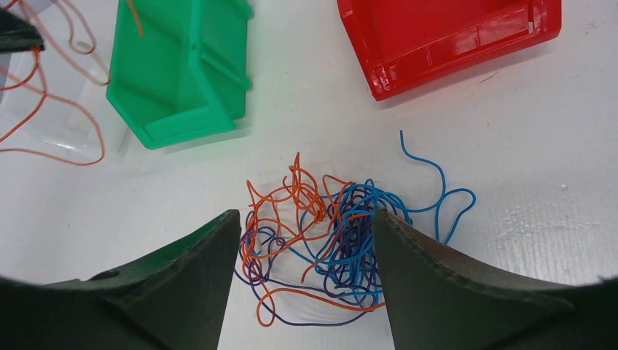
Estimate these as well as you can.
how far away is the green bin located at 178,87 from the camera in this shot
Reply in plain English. The green bin located at 178,87 lies at roughly 37.9 cm from the camera.
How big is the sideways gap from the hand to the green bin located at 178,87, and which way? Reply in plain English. The side-to-side move that centers the gripper on the green bin located at 178,87 is 15.7 cm to the left.
